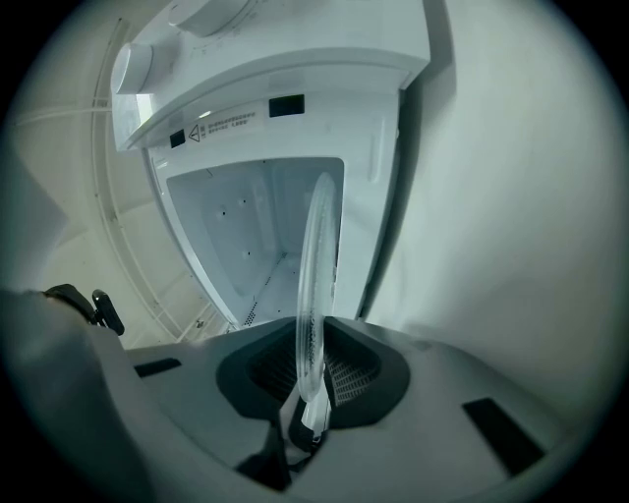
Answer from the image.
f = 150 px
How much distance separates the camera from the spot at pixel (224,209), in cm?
roughly 22cm

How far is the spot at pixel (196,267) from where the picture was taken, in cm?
roughly 17cm

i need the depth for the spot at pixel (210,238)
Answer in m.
roughly 0.19m

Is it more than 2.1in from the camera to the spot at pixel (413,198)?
yes

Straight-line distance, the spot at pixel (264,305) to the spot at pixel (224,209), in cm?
roughly 21cm

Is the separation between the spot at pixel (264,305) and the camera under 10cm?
no

